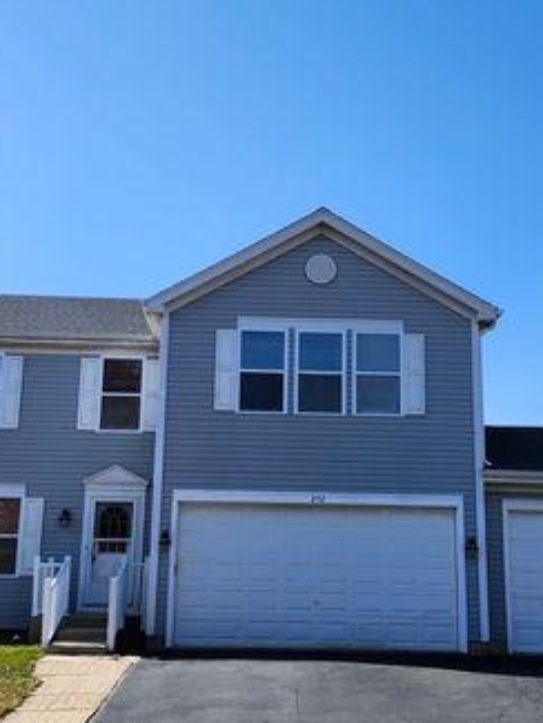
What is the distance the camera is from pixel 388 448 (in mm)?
16089

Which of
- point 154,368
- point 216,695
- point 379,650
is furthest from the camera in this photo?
point 154,368

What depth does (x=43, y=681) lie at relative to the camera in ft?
38.5

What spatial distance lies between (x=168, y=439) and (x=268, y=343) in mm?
2540

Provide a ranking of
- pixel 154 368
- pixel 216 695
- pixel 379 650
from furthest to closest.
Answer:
pixel 154 368
pixel 379 650
pixel 216 695

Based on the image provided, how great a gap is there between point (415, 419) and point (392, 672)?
5.03 m

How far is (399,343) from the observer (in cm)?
1666

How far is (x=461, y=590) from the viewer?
1553 centimetres

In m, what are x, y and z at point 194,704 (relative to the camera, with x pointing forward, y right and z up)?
(10.24, -0.87, -3.92)

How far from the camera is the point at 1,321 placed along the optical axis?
19.0 meters

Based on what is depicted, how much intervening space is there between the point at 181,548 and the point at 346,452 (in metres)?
3.34

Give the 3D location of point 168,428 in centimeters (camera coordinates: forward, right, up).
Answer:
(1609, -184, -120)

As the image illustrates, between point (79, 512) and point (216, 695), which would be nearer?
point (216, 695)

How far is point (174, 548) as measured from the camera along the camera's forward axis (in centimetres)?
1559

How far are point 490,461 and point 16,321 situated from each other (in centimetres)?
1006

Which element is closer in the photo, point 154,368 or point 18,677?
point 18,677

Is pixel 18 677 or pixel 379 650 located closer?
pixel 18 677

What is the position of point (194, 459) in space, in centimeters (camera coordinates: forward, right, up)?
(1597, -135, -175)

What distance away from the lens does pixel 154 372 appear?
18.4m

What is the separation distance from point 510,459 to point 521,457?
11.6 inches

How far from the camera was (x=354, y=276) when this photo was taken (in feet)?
55.5

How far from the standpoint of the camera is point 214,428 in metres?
16.1

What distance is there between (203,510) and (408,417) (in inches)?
158
